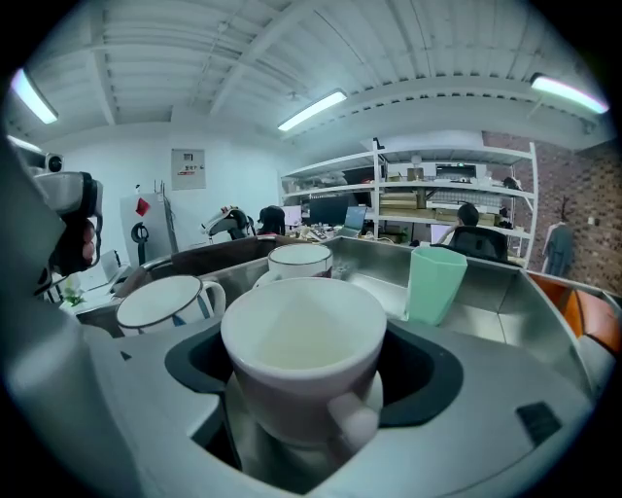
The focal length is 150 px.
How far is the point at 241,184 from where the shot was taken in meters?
2.244

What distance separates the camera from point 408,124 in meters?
1.638

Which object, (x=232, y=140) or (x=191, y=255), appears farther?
(x=232, y=140)

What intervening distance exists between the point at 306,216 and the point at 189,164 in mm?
1931

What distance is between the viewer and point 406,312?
6.81 inches

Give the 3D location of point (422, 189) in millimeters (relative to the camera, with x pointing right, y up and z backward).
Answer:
(1396, 701, -1429)

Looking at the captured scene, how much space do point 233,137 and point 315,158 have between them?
6.855ft

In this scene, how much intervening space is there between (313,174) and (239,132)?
161.2 centimetres

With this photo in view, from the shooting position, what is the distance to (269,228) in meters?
1.369

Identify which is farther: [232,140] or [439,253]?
[232,140]

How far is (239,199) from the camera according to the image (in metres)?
2.260

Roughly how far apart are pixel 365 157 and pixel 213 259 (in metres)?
2.127

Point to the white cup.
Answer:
(303, 362)

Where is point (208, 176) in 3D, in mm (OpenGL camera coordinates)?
(-1428, 1035, -1790)

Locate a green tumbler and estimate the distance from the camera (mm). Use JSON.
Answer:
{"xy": [434, 282], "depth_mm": 134}

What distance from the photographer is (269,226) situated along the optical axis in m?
1.368

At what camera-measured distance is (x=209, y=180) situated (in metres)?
1.814

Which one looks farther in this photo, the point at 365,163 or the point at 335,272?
the point at 365,163

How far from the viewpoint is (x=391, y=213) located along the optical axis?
1.696 metres
